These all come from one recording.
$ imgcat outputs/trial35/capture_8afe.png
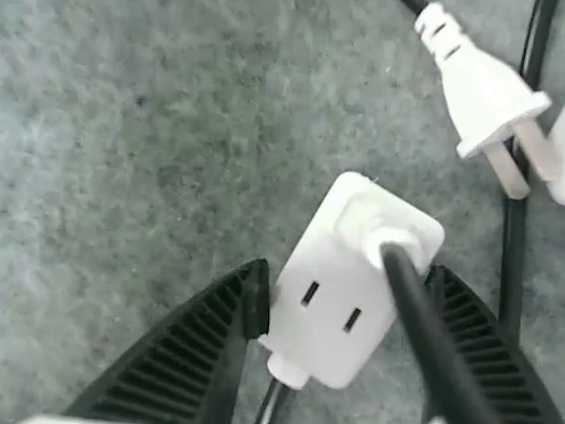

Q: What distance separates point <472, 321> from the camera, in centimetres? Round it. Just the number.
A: 11
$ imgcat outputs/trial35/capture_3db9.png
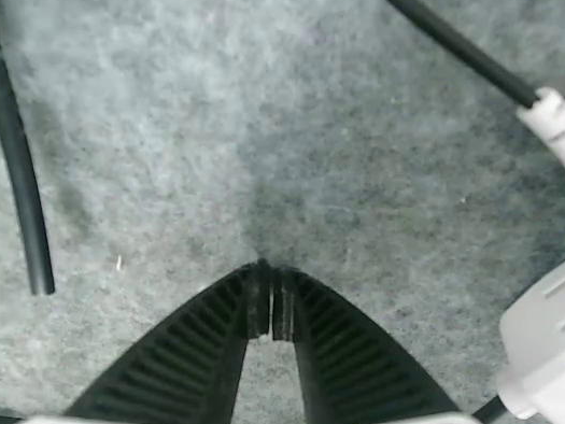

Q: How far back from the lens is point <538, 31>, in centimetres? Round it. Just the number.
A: 9
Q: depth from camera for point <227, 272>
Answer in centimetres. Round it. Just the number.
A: 13
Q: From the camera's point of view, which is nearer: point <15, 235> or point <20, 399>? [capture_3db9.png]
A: point <15, 235>
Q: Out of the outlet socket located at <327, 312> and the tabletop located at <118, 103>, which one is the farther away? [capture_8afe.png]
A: tabletop
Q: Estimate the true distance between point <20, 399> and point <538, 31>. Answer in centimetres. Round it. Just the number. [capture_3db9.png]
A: 18
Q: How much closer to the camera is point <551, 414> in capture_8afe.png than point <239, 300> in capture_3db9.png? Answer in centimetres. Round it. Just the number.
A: 3
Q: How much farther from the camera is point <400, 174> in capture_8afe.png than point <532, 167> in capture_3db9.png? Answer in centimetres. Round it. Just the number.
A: 3
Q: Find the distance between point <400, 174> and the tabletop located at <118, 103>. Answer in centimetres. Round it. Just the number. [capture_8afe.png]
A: 9
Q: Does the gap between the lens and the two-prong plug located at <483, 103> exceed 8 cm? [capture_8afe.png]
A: Yes
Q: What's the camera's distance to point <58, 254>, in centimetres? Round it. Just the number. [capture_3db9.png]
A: 13
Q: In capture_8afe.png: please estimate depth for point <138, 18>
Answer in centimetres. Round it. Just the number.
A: 15
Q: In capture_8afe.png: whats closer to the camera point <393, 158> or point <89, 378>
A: point <393, 158>
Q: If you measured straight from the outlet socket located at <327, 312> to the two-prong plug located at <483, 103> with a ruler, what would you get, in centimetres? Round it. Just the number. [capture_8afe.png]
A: 7
